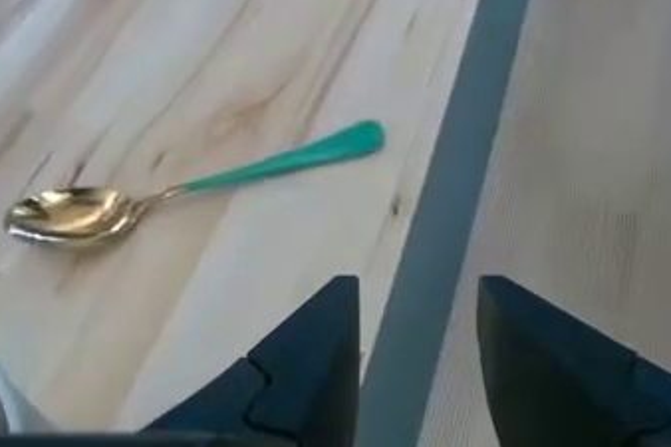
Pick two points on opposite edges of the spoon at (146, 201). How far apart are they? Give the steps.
Real size ≈ 17.4 cm
Edges: (7, 233), (379, 150)
Apparent size = √((379 - 7)² + (233 - 150)²) = 381 px
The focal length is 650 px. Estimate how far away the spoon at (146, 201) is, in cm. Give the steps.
Distance from the camera = focal length × real size / apparent size = 650 × 17.4 / 381 = 29.7 cm
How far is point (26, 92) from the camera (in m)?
0.344
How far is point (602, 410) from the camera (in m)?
0.063
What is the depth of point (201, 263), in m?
0.279
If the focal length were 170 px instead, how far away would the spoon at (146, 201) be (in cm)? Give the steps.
Distance from the camera = focal length × real size / apparent size = 170 × 17.4 / 381 = 7.8 cm
